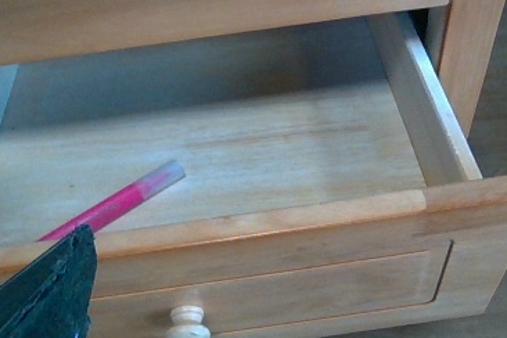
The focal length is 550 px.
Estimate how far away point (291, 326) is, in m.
0.337
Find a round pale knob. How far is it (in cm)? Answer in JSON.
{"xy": [187, 327], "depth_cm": 29.3}
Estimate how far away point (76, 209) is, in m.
0.403
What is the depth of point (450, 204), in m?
0.260
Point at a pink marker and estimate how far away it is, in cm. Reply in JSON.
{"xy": [112, 202], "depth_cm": 39.4}
